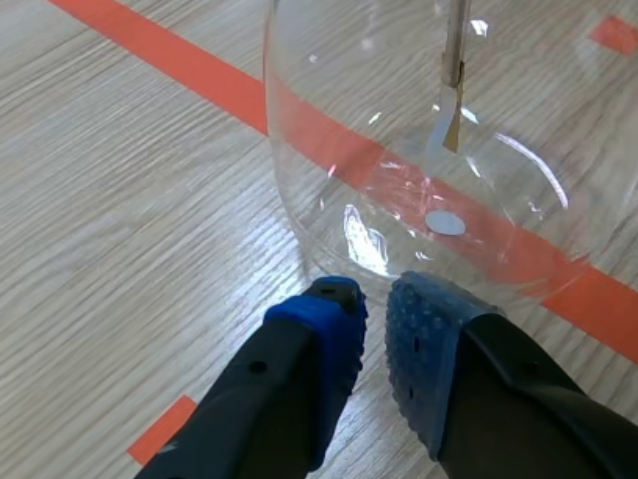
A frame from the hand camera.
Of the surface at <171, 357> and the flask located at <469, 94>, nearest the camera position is the surface at <171, 357>.
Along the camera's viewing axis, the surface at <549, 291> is 7 inches out.
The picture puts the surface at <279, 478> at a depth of 3 inches.
